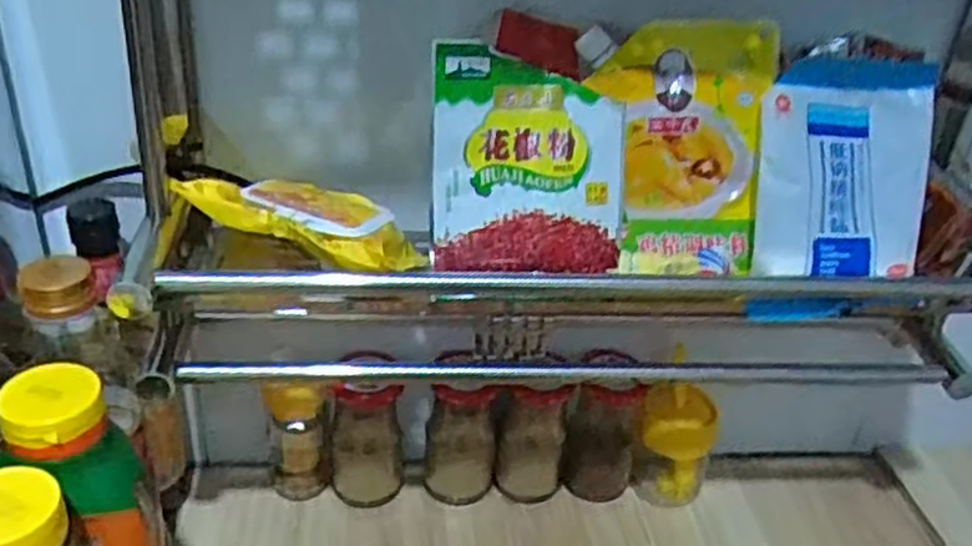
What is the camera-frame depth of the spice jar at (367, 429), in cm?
72.1
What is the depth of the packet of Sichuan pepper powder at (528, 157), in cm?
53.8
